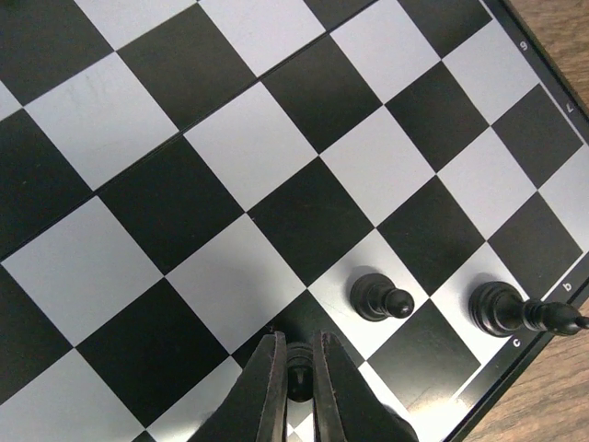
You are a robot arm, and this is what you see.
From the viewpoint of this photo, the spot at pixel <12, 298> is 101 mm away.
Measured from the camera, the spot at pixel <488, 401> is 127 mm away.
The camera sees the spot at pixel <290, 309> at a depth of 116 mm.
The depth at the spot at pixel <33, 357> is 101 mm.
From the lens, the spot at pixel <81, 338> is about 103 mm away.
